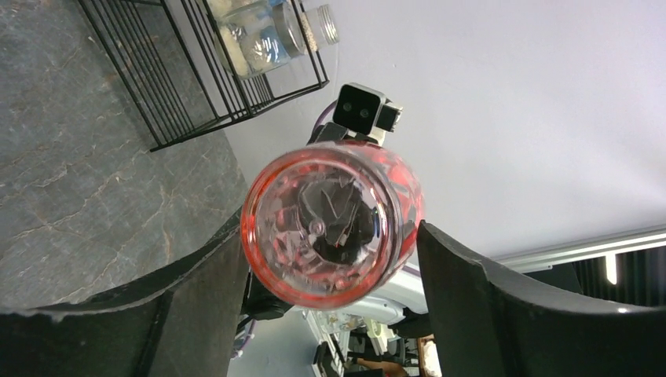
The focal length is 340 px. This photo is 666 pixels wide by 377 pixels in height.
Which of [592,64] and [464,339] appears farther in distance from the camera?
[592,64]

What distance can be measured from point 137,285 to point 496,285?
87 mm

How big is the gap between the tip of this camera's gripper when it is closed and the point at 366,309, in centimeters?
42.3

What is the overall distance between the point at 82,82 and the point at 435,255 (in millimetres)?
473

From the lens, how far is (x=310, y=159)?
144mm

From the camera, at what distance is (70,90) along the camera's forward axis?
38.8 cm

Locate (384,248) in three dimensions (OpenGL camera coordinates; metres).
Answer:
(0.018, -0.024, -0.133)

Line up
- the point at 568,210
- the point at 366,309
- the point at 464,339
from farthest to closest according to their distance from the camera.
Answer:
the point at 568,210 > the point at 366,309 > the point at 464,339

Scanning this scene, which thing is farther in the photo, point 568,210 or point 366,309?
point 568,210

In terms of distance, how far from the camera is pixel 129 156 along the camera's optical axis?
446 millimetres

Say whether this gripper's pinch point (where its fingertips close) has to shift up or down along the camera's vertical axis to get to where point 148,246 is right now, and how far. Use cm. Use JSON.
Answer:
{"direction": "down", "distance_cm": 5.6}

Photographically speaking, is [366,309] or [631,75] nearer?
[366,309]

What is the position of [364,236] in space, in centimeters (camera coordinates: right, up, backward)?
(1.0, -1.9, -13.7)

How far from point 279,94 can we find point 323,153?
0.61 metres

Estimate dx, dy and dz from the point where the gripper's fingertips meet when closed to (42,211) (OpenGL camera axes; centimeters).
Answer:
(-28.7, -0.3, -17.7)

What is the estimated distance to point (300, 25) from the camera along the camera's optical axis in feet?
1.62

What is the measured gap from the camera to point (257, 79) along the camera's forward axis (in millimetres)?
632

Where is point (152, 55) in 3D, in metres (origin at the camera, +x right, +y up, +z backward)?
(-0.294, 0.212, -0.532)

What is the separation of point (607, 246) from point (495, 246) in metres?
0.22

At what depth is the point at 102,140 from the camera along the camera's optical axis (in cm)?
41.3

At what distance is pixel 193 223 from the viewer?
0.54 metres

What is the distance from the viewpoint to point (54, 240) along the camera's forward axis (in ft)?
1.09

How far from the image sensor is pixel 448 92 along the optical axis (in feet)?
2.18

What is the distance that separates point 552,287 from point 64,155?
451mm

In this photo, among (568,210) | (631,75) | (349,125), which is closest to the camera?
(349,125)

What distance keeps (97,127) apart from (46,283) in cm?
19.1

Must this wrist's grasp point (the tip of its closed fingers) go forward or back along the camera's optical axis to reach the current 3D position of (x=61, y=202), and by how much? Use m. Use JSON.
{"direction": "forward", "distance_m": 0.198}
